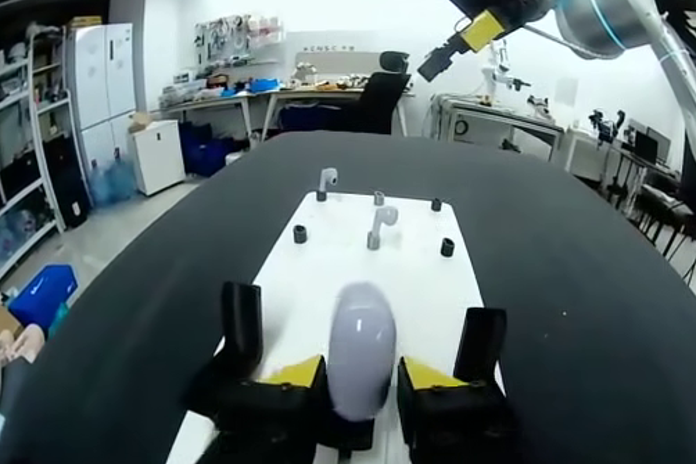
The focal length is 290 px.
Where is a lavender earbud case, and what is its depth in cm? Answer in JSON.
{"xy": [361, 344], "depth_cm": 9.0}
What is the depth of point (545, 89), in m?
2.300
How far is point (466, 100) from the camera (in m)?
2.122
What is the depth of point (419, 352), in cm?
15.3
